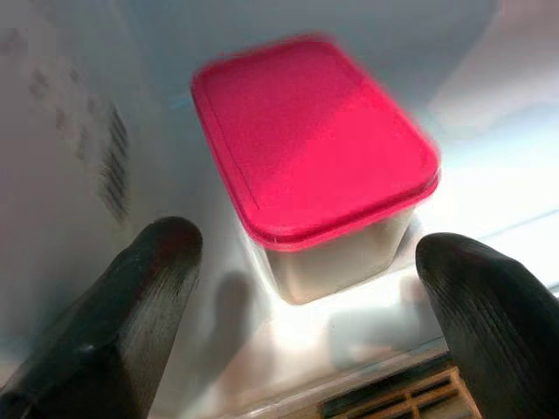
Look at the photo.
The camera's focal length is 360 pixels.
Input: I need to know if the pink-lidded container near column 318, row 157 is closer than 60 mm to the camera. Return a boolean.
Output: false
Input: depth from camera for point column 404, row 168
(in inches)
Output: It's about 4 in away.
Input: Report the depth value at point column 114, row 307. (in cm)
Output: Estimated at 6 cm.
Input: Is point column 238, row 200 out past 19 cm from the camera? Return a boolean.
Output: false
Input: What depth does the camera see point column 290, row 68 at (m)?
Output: Roughly 0.12 m from the viewpoint.
